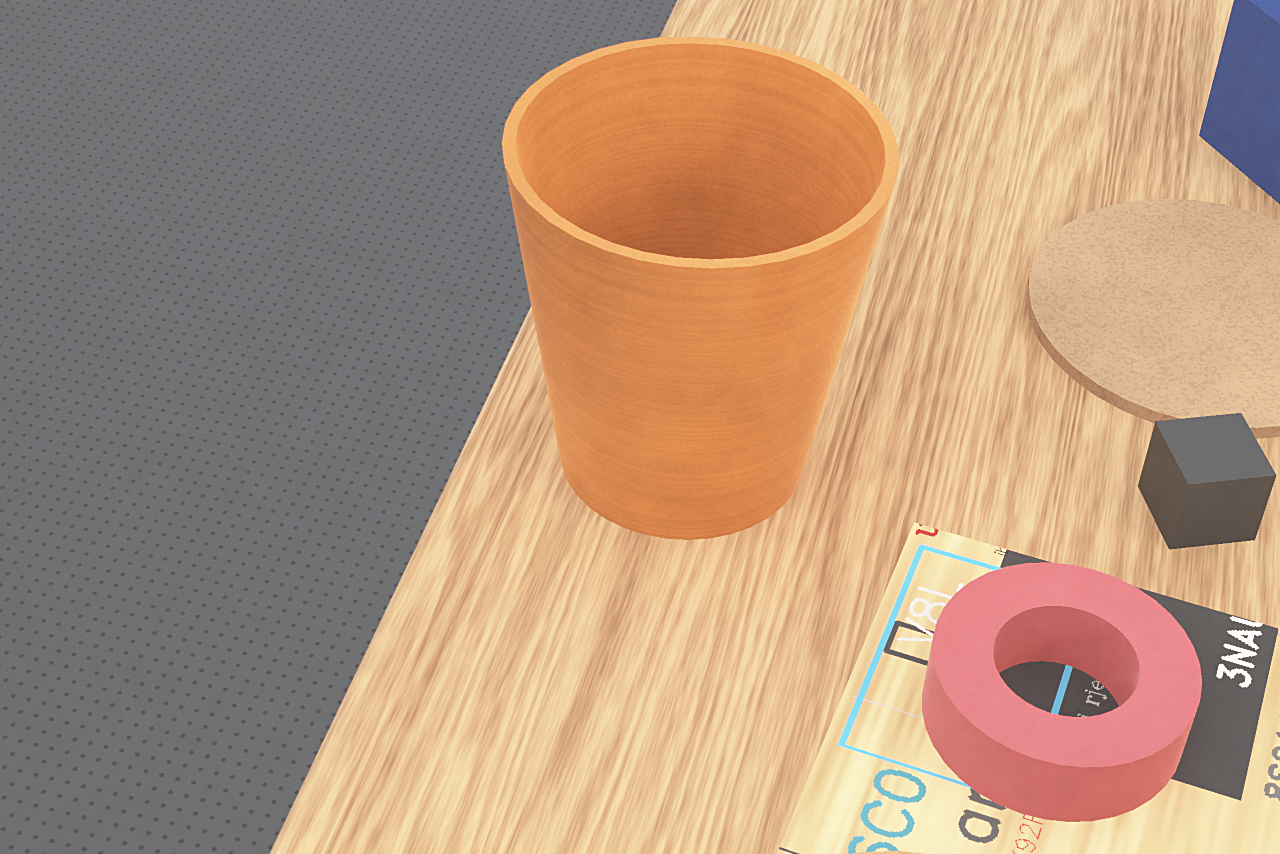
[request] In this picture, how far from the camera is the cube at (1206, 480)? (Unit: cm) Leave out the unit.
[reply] 49.3
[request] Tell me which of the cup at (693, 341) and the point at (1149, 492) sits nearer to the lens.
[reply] cup at (693, 341)
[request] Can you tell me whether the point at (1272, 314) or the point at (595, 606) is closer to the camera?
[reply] point at (595, 606)
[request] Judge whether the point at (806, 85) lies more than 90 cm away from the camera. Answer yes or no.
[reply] no
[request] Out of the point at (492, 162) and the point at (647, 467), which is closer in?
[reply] point at (647, 467)
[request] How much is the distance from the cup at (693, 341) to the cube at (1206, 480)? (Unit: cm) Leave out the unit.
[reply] 13.5
